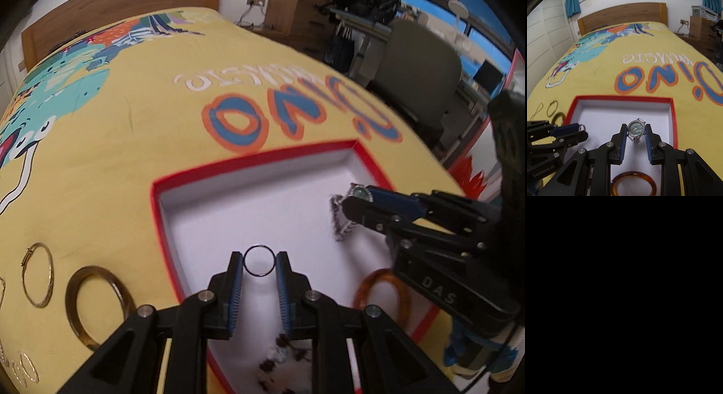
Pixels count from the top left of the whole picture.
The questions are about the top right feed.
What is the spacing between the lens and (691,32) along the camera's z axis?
0.994 meters

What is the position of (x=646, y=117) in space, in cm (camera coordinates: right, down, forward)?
(4.1, 3.8, 17.3)

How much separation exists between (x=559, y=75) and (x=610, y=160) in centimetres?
54.5

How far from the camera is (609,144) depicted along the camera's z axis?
3.05 inches

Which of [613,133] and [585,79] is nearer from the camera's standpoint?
[613,133]

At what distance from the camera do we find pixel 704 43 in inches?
33.27

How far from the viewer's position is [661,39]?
21.55 inches

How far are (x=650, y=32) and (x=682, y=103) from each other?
897mm

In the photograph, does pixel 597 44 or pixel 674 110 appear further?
pixel 597 44

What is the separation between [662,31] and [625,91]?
3.240 feet

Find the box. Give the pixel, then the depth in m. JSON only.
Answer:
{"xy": [673, 114], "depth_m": 0.132}

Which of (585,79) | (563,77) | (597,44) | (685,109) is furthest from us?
(597,44)

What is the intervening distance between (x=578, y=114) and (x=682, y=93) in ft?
0.817

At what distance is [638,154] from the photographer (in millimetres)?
134

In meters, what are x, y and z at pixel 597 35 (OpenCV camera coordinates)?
(-0.397, -0.841, 1.015)

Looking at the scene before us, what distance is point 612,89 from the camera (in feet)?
0.797

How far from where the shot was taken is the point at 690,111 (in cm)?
15.4

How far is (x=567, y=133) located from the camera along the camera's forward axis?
0.128 m
